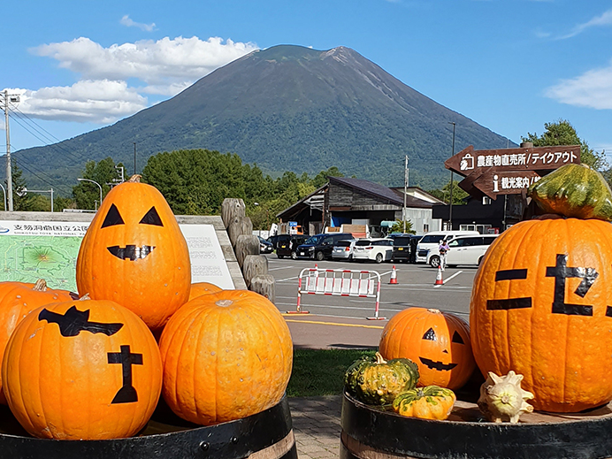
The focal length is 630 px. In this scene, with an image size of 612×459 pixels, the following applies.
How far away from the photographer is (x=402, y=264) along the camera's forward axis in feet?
115

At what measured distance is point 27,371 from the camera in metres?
2.46

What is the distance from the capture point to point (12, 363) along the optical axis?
2508mm

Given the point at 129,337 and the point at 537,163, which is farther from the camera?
the point at 537,163

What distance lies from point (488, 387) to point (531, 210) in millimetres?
2321

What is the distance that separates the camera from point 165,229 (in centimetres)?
304

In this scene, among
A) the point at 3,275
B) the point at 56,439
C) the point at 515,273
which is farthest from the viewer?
the point at 3,275

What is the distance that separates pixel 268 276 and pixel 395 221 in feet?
169

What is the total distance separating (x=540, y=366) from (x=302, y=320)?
36.7ft

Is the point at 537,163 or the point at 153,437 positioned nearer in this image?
the point at 153,437

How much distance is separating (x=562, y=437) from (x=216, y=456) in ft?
4.40

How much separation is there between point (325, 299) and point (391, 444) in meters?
16.3

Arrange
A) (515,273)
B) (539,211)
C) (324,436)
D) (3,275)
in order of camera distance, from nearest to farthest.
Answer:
(515,273)
(539,211)
(324,436)
(3,275)

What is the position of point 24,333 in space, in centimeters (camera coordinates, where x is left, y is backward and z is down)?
(114, -254, 42)

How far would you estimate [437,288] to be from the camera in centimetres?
2149

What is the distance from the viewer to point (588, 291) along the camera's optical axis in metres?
2.67

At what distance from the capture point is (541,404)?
2782mm

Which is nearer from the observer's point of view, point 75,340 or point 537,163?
point 75,340

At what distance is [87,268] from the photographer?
2981 millimetres

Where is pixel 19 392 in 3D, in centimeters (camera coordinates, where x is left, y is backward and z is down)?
(112, -247, 64)

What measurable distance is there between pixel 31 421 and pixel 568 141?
2547 inches

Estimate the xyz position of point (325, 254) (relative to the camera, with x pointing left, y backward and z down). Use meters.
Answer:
(-1.21, -39.94, 1.58)

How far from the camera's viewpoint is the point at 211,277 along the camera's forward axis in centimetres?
765
